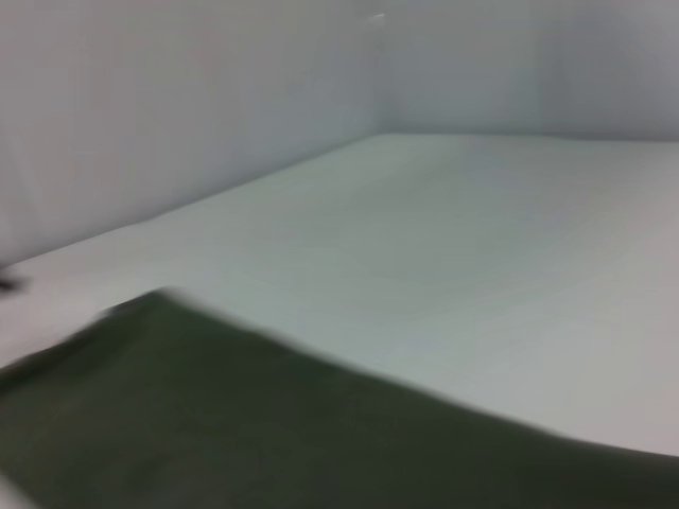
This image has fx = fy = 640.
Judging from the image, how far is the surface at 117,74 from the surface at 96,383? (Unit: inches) 22.0 inches
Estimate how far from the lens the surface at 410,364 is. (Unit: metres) 0.491 metres
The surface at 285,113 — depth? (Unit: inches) 45.8 inches
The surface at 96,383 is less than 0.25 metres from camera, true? no
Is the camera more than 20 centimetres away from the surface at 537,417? yes
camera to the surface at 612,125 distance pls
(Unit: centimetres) 103.0 centimetres
